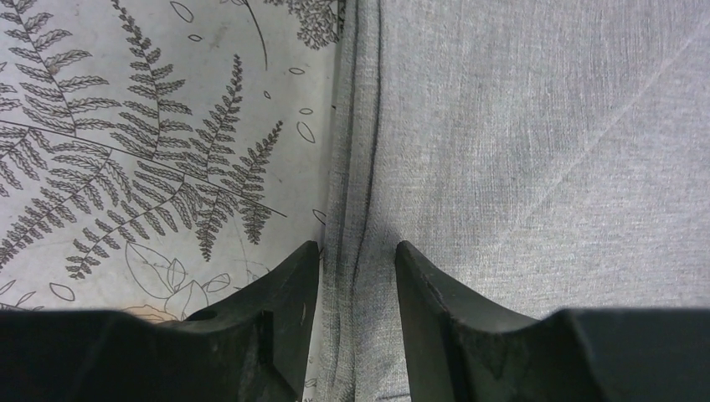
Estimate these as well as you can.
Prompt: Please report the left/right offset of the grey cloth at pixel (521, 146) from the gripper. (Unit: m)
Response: right by 0.077 metres

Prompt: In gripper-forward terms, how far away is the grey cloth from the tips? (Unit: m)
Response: 0.047 metres

